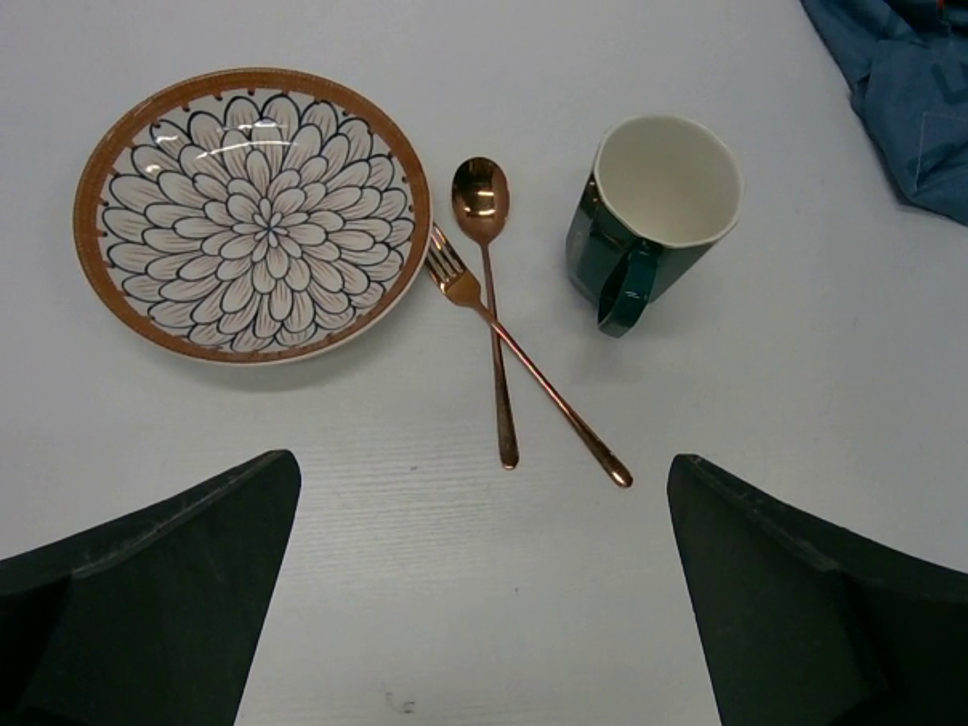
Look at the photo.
To push the dark green mug toward the gripper, which side of it should your hand go on, left or right, as seen from the camera?
=> right
If the gripper swept sideways toward the dark green mug, which of its sides, left or right, would the gripper reach last, as seen from the camera?
=> right
